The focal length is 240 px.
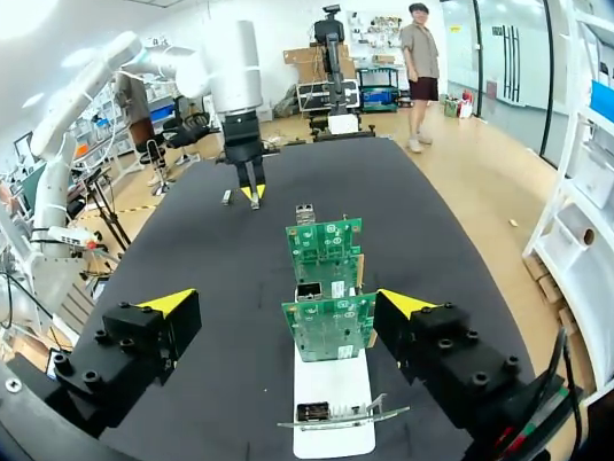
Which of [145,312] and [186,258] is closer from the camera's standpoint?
[145,312]

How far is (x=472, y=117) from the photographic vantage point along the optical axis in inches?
120.05

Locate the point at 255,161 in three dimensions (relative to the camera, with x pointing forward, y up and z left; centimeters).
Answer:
(42.8, 12.8, 9.5)

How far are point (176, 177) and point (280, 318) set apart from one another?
2731mm

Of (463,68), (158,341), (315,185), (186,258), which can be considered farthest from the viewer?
(463,68)

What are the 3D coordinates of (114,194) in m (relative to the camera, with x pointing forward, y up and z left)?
(2.545, 0.438, 2.656)

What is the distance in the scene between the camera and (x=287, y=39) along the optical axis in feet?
9.107

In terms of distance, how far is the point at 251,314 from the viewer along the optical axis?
30.7 cm

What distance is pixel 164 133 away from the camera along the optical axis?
1948 mm

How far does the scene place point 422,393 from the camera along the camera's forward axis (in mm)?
195

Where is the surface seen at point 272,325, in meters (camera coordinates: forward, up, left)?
(0.292, -0.122, 0.043)

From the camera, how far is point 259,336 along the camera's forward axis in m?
0.281

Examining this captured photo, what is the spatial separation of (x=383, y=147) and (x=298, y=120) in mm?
2707

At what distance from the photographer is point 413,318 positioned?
0.076m

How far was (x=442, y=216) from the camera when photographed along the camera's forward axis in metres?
0.401

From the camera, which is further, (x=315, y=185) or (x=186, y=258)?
(x=315, y=185)

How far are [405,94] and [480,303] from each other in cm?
424.4

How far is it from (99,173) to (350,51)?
3854 mm

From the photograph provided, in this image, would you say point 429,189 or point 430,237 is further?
point 429,189

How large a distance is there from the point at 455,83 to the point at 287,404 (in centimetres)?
511.9

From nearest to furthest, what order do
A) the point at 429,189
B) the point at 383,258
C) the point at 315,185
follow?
the point at 383,258 → the point at 429,189 → the point at 315,185

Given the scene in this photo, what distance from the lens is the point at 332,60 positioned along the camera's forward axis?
65.69 inches

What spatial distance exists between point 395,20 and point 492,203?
3522 mm
